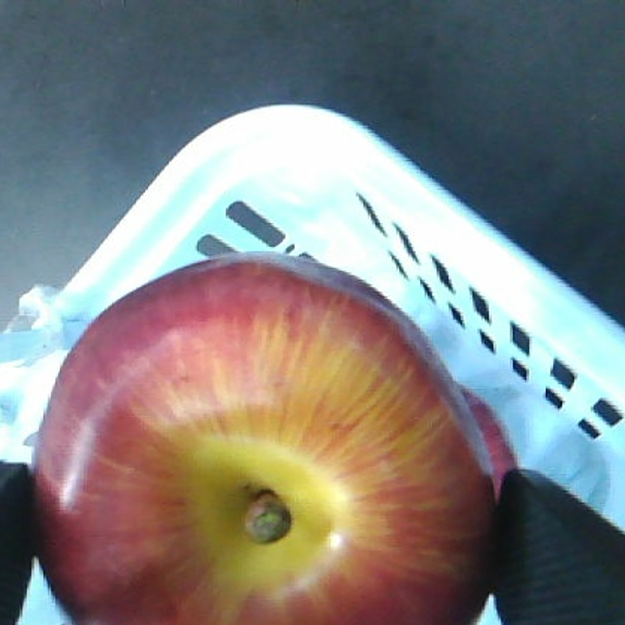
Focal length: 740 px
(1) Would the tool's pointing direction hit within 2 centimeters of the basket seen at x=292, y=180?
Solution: no
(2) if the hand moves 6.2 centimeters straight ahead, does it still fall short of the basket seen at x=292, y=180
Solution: yes
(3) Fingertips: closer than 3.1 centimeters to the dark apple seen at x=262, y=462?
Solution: yes
